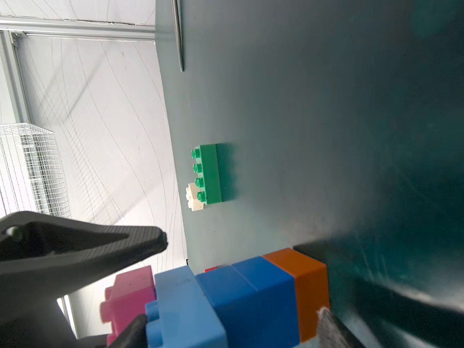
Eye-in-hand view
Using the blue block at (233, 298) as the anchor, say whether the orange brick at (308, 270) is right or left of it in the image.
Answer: right
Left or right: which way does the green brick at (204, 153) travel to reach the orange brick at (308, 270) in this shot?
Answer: right
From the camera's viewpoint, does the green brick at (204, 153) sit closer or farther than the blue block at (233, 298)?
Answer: farther
